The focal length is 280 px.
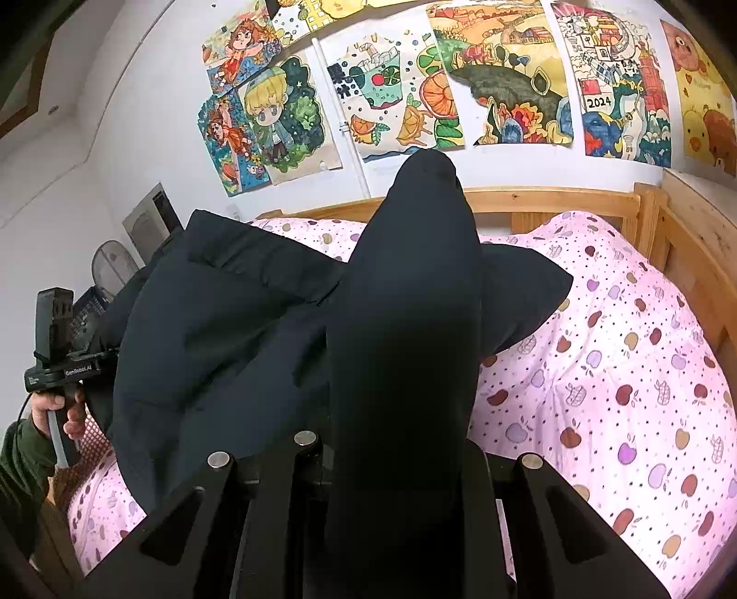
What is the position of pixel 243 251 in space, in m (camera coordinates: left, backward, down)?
(0.084, -0.172, -0.040)

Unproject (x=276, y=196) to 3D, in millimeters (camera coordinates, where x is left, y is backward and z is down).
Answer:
(299, -817, -365)

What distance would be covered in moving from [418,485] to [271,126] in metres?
0.866

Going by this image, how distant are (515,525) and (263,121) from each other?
0.911 m

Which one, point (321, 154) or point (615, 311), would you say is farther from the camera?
point (321, 154)

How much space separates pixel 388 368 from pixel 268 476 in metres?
0.047

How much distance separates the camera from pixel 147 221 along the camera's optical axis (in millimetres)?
1142

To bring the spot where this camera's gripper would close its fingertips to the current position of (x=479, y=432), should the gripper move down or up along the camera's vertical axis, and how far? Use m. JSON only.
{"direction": "down", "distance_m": 0.060}

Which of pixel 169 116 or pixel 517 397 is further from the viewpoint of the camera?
pixel 169 116

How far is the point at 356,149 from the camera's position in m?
0.625

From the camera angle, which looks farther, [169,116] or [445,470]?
[169,116]

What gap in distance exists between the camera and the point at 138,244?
146.3cm

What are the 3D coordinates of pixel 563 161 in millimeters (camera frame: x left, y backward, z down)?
(-416, -445, -324)

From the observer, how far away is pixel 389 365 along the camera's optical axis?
0.275ft

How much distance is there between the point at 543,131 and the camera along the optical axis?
425 millimetres

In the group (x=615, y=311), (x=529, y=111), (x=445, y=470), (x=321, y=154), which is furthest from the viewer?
(x=321, y=154)

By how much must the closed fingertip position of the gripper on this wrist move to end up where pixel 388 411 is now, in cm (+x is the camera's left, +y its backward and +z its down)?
(-0.4, 5.2, -0.8)

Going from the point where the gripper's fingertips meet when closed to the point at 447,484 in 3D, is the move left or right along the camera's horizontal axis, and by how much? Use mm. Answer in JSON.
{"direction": "right", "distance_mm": 20}

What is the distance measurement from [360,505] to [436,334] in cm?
5.6

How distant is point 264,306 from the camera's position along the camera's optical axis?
0.149 meters

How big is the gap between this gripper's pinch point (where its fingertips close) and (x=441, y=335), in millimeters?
55

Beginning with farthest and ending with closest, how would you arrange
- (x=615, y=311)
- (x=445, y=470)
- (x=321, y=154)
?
(x=321, y=154) > (x=615, y=311) > (x=445, y=470)

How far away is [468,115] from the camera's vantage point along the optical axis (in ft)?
1.560

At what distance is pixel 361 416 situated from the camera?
7.9 centimetres

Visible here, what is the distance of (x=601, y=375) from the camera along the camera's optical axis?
186mm

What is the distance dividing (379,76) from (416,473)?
2.296 feet

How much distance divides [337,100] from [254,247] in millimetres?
594
